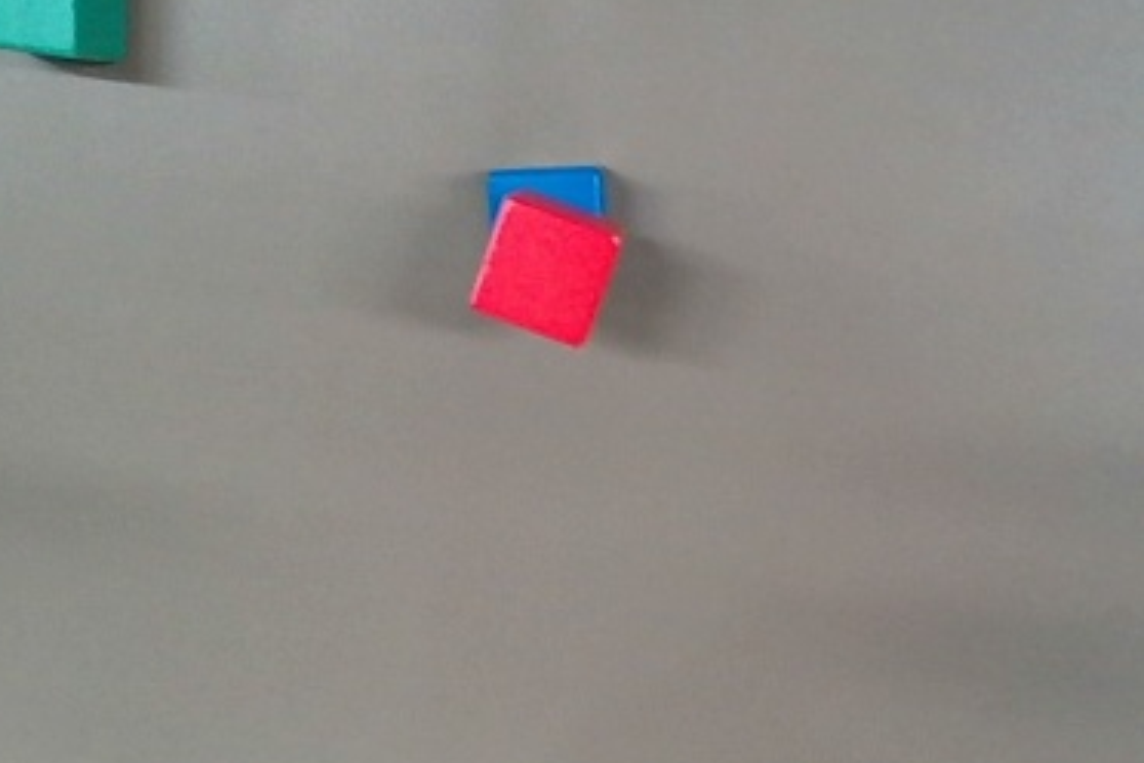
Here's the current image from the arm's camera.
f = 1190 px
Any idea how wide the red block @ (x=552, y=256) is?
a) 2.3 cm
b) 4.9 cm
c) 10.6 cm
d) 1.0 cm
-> b)
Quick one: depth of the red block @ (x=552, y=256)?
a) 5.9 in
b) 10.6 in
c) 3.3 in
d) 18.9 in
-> d)
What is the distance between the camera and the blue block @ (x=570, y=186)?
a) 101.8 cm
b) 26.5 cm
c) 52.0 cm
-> c)
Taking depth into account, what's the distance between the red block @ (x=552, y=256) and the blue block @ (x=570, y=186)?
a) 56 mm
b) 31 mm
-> a)
